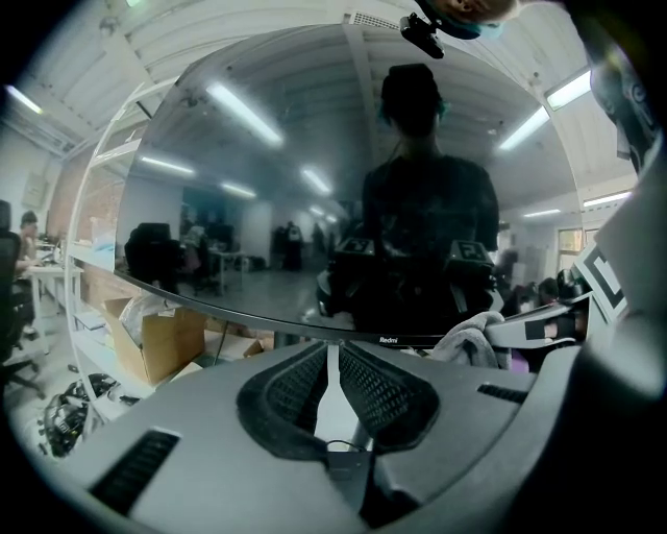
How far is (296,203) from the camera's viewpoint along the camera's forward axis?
0.19 metres

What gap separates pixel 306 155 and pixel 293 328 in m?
0.22

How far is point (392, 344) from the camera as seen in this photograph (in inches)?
6.81

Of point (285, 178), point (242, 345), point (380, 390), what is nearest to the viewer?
point (380, 390)

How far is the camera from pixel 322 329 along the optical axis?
0.577ft

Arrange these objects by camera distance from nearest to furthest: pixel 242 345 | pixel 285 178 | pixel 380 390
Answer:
pixel 380 390
pixel 285 178
pixel 242 345

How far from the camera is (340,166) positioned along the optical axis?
179 millimetres

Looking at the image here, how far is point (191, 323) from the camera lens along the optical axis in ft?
1.76

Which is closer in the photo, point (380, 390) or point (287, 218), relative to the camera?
point (380, 390)

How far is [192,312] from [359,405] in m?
0.81

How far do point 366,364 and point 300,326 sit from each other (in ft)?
0.39

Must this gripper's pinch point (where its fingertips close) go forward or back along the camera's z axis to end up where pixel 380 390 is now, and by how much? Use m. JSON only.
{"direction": "back", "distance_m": 0.045}

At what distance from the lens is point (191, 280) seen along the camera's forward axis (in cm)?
18.7

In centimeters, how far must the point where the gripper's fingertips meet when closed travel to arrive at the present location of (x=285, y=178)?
19.6

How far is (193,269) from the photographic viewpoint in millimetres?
189

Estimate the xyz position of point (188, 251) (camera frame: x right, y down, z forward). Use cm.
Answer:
(-22.2, -1.9, 19.2)

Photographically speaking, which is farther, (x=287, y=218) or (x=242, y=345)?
(x=242, y=345)

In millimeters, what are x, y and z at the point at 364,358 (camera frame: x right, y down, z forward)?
(18, 52, 79)

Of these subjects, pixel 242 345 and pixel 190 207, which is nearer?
pixel 190 207

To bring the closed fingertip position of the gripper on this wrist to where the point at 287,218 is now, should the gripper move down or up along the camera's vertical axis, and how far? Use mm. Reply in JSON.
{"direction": "up", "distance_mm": 112}

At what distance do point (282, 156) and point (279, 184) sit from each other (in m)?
0.04

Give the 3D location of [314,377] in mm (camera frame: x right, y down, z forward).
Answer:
(-11, 72, 87)

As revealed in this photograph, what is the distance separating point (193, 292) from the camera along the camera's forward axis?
0.607 ft

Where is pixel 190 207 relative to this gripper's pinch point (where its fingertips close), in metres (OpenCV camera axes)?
(-0.238, -0.147, 0.085)

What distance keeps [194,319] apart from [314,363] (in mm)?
807

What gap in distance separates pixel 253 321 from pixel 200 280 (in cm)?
10.3

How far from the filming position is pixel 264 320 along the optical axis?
17.9cm
